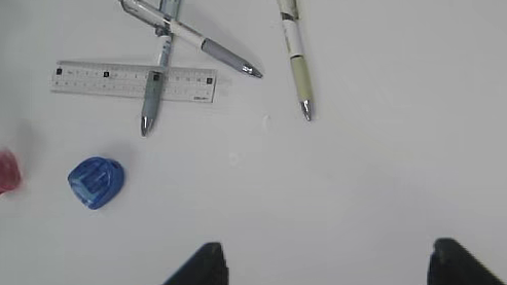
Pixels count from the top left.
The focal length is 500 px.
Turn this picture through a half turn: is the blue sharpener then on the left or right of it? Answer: right
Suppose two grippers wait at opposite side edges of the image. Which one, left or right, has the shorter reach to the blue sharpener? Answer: left
